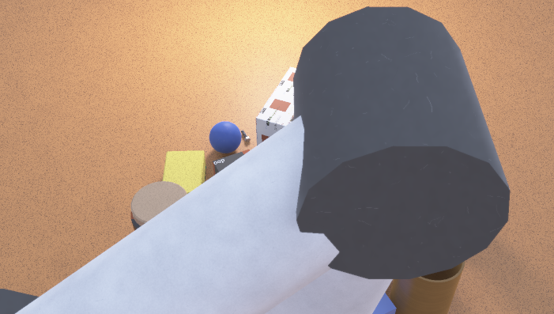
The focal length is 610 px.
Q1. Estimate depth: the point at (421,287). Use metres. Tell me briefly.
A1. Approximately 0.778 m.

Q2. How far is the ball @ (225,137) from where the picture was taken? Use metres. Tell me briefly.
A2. Approximately 1.049 m.

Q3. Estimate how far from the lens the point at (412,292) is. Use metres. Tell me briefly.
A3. 0.795 m from the camera.

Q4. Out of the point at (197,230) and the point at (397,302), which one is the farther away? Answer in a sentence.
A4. The point at (397,302) is the more distant one.

